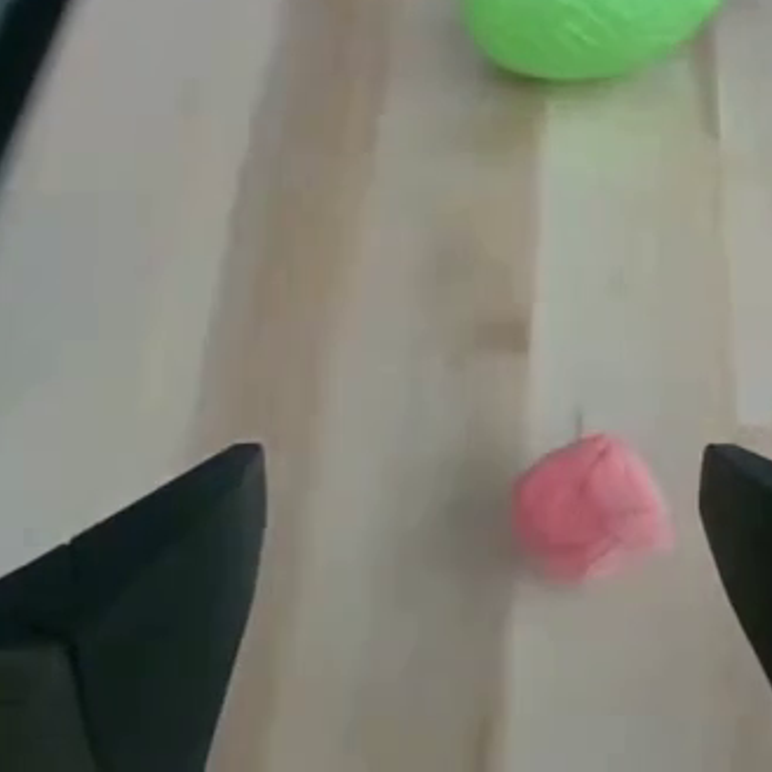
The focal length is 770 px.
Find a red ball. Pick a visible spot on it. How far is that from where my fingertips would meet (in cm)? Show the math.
Where the fingertips would meet: pixel (503, 477), depth: about 10.9 cm
Red ball: pixel (590, 503), depth: about 14.1 cm
Ahead = object depth - fingertip depth = 14.1 - 10.9 = 3.2 cm
Right of the fingertips: about 1.9 cm
Down from the fingertips: about 1.0 cm
Distance = sqrt(ahead^2 + right^2 + down^2) = sqrt(3.2^2 + 1.9^2 + 1.0^2) = 3.9 cm
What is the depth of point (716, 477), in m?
0.11
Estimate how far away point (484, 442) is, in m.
0.17
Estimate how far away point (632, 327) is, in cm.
17.9
